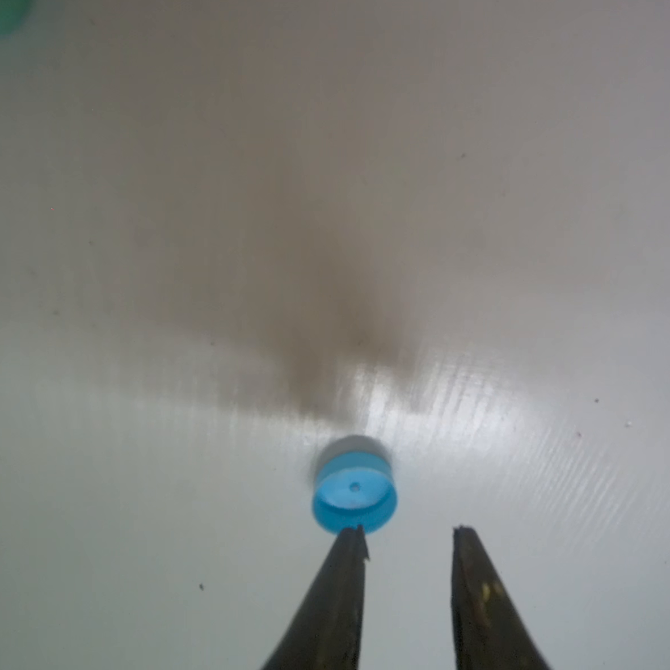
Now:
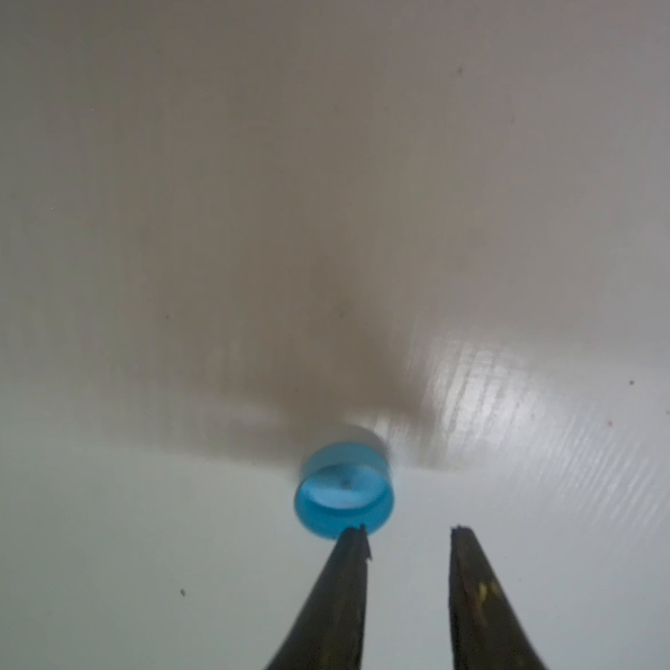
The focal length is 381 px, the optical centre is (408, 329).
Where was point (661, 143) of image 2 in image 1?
[620, 211]
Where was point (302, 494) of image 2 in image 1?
[316, 495]
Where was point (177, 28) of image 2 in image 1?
[239, 113]
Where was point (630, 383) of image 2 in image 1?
[596, 401]
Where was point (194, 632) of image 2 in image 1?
[205, 625]
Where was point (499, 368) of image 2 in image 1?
[488, 388]
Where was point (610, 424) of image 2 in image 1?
[579, 435]
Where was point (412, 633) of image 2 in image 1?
[404, 624]
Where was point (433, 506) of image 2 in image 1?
[429, 506]
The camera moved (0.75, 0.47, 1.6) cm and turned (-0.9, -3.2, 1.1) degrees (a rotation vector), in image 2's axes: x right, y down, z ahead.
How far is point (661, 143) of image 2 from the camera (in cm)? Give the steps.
Match in image 1: (620, 211)
Lens distortion: small, but non-square pixels can throw off triangulation
Estimated depth: about 7.7 cm
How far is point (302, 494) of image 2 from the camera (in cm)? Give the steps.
Match in image 1: (316, 495)
Lens distortion: small, but non-square pixels can throw off triangulation
Estimated depth: about 10.2 cm
